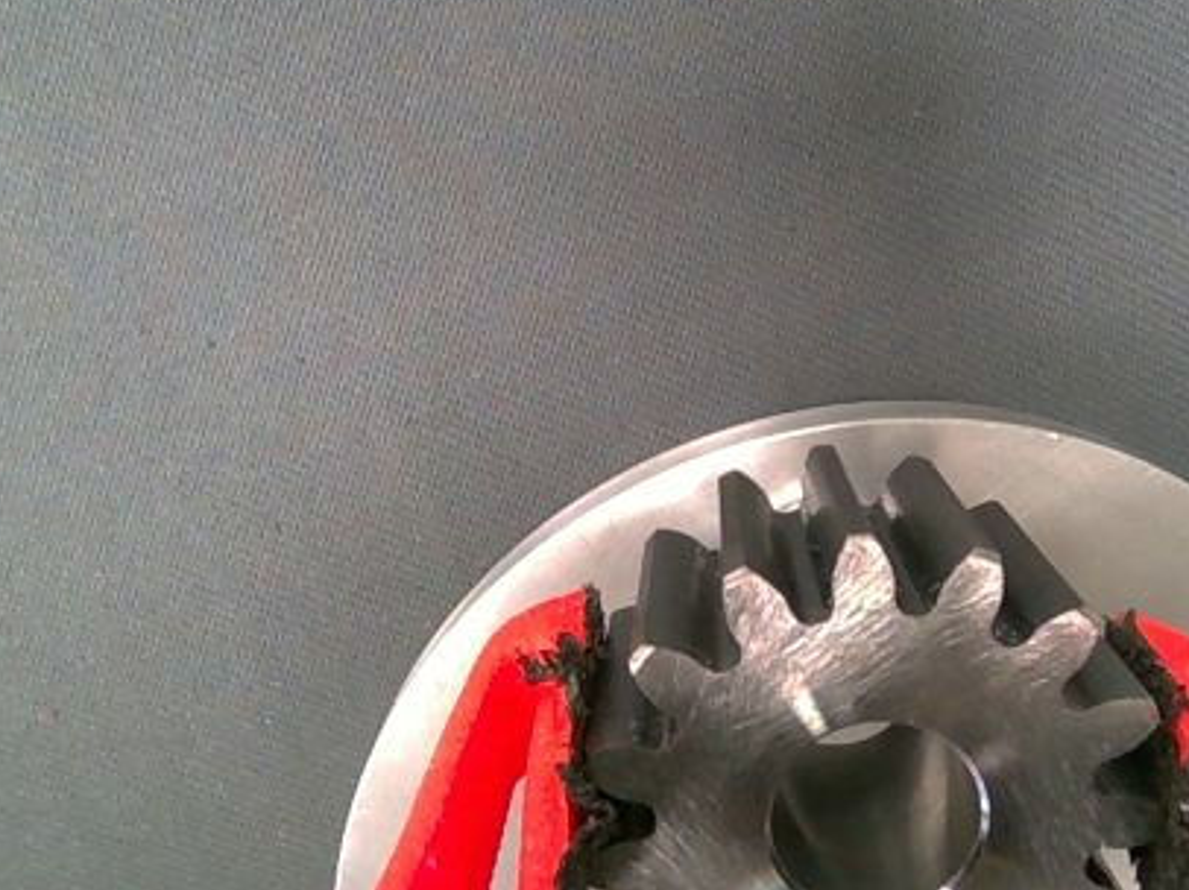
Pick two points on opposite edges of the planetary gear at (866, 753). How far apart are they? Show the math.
Real size ≈ 3.9 cm
Opposite edges: (589, 745), (1128, 761)
Size in pixels = √((1128 − 589)² + (761 − 745)²) = 539 px
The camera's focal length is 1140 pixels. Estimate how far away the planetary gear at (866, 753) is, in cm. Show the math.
Distance = focal length × real size / size in pixels = 1140 × 3.9 / 539 = 8.2 cm
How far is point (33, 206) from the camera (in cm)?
11.9
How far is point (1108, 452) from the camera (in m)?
0.13
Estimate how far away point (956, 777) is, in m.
0.08
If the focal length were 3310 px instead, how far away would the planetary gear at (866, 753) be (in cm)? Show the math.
Distance = focal length × real size / size in pixels = 3310 × 3.9 / 539 = 23.9 cm
